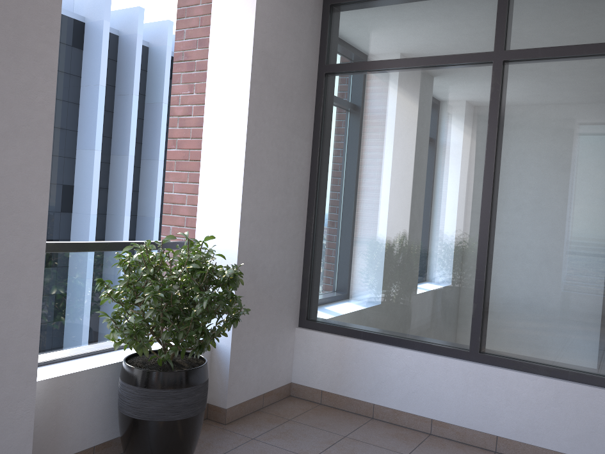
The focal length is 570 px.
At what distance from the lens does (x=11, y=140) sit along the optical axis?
219cm

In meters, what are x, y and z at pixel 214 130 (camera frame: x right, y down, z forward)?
(-0.55, -0.61, 3.58)

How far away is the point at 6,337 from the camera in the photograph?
2.24 meters

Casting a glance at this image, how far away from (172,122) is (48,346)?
5.42 ft

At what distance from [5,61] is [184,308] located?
1.29 metres

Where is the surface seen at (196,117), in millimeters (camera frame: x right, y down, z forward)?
(-681, -706, 3660)

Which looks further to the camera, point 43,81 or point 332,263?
point 332,263

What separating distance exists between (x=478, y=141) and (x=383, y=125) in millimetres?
661

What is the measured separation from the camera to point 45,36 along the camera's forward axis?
2.28 m

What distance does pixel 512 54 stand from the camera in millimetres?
3407

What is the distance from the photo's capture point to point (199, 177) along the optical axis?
11.9ft

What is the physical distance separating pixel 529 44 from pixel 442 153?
32.0 inches

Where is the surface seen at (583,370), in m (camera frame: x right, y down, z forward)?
(1.59, 0.81, 3.21)

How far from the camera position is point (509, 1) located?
344cm

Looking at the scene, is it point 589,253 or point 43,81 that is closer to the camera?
point 43,81

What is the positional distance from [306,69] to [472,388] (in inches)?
93.6

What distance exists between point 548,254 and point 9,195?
2.82m

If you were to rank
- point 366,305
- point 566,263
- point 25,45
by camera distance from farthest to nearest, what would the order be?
1. point 366,305
2. point 566,263
3. point 25,45

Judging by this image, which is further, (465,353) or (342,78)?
(342,78)

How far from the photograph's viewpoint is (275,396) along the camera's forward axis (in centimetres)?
397

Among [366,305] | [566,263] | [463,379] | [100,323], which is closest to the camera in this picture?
[100,323]

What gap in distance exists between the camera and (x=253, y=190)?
3.56 metres

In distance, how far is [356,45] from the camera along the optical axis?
3978mm
